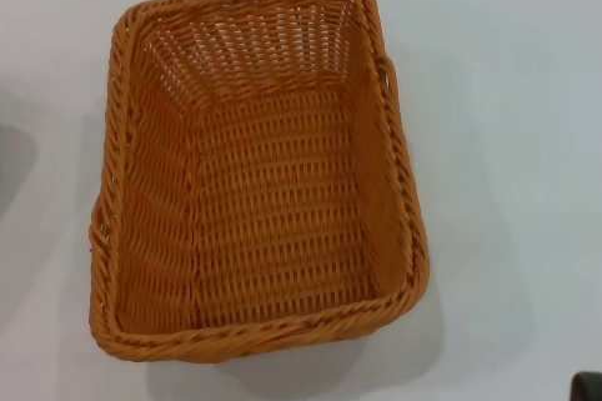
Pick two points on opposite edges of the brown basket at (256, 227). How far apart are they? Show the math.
Physical size: about 19.4 cm
Opposite edges: (100, 191), (404, 138)
Size in pixels = sqrt((404 - 100)^2 + (191 - 138)^2) = 309 px
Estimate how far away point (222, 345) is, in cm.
41.1
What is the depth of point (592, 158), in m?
0.57
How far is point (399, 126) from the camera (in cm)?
49.8
